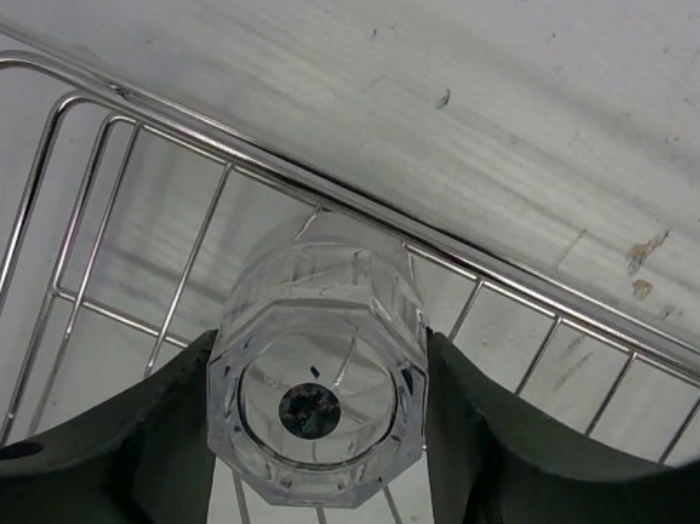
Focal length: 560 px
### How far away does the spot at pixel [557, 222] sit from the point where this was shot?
20.4cm

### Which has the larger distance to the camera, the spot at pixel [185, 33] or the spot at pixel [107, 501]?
the spot at pixel [185, 33]

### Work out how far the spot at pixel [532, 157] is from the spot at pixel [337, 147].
6.9cm

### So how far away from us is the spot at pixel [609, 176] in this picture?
20.0cm

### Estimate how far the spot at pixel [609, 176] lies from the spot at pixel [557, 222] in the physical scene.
2.4cm

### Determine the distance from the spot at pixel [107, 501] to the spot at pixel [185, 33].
16.5cm

